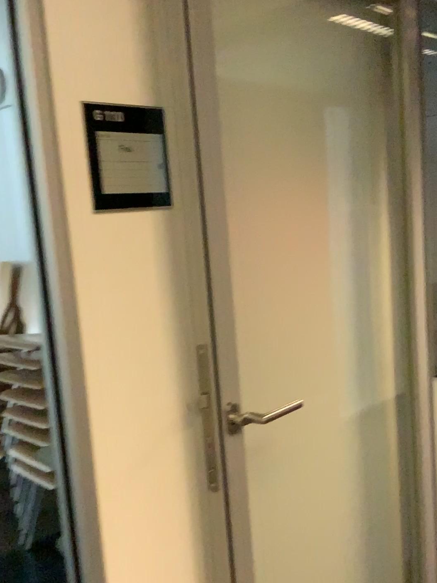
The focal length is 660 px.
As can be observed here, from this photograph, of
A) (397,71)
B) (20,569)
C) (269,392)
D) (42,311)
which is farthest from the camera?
(20,569)

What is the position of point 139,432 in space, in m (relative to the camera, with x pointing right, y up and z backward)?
(-0.17, -0.31, -1.46)

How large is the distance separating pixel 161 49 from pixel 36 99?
27 cm

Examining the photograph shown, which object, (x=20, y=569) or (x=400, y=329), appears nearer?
(x=400, y=329)

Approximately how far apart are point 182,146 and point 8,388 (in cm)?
187

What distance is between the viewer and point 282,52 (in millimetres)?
1736

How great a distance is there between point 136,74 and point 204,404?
70 centimetres

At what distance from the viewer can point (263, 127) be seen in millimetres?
1696

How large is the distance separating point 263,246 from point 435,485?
143cm

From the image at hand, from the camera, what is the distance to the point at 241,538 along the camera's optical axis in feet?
4.69

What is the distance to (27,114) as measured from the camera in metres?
1.28

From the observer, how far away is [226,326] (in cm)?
150

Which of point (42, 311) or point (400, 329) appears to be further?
point (400, 329)

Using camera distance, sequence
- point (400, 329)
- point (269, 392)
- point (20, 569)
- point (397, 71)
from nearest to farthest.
point (269, 392), point (397, 71), point (400, 329), point (20, 569)

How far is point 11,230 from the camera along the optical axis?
116 inches

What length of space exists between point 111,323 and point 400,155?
1038 millimetres

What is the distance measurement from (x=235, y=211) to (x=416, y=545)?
55.6 inches

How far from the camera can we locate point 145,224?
1441 millimetres

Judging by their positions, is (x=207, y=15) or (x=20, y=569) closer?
(x=207, y=15)

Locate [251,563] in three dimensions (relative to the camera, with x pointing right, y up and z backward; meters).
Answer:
(0.08, -0.69, -1.66)

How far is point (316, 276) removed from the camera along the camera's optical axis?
186 cm

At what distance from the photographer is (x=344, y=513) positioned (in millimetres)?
2001

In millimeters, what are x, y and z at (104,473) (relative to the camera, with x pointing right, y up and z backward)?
(-239, -382, -1397)
